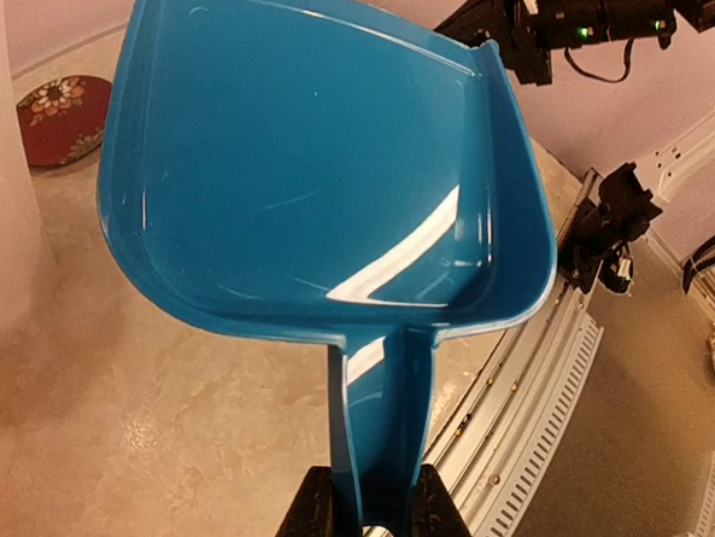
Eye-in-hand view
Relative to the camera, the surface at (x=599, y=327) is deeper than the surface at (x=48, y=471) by ten inches.
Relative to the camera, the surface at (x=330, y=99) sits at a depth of five inches.
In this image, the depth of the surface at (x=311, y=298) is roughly four inches.
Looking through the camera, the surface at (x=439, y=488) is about three inches away.
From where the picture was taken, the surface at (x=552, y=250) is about four inches away.
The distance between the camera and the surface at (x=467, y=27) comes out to twelve inches.
